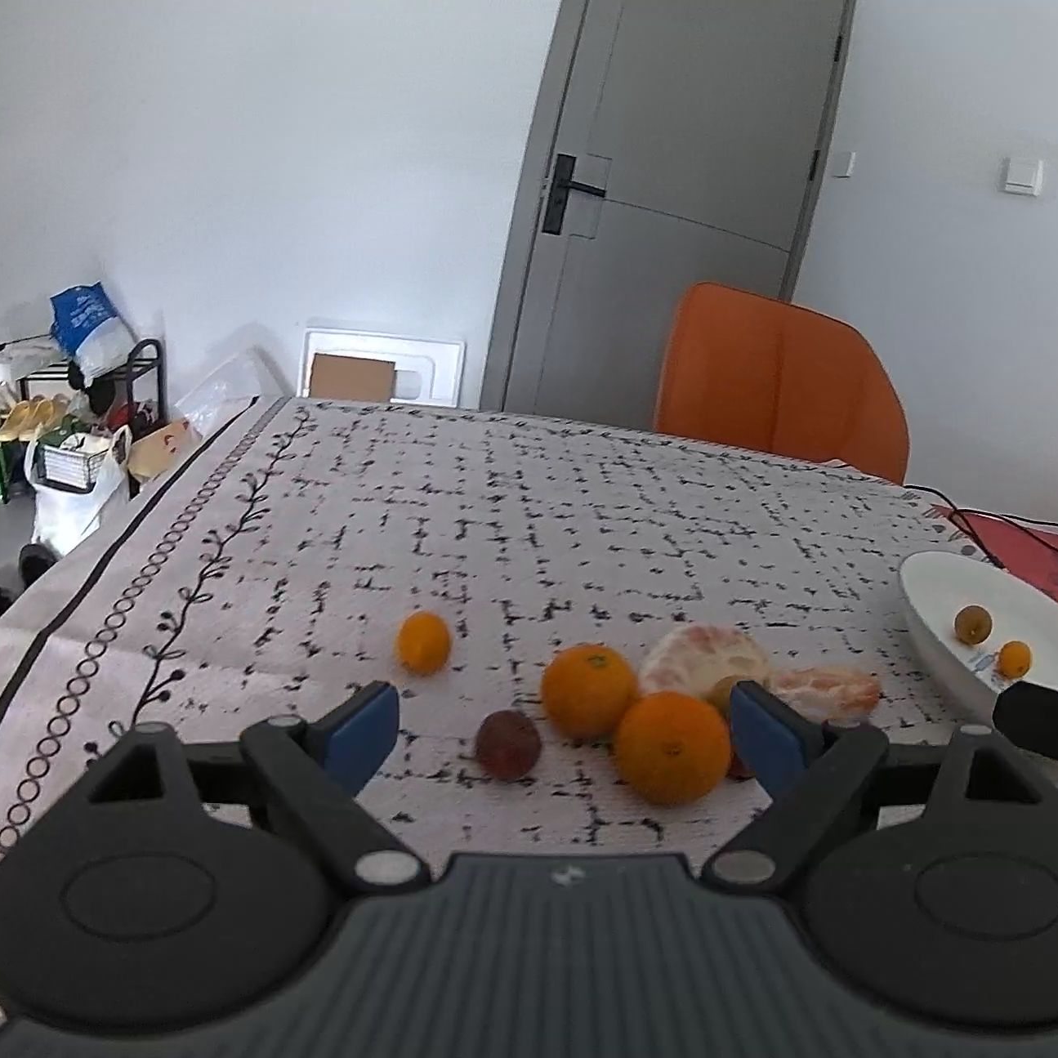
A vertical partition drawn in the image halfway between the small orange fruit located at column 670, row 743 and the yellow round fruit located at column 425, row 636 splits the picture in two. Which part holds the small orange fruit located at column 670, row 743: left or right?
=> right
Which way would a fan aimed from the small orange fruit located at column 670, row 743 at the yellow round fruit located at column 425, row 636 push the air, left or right as seen by the camera?
=> left
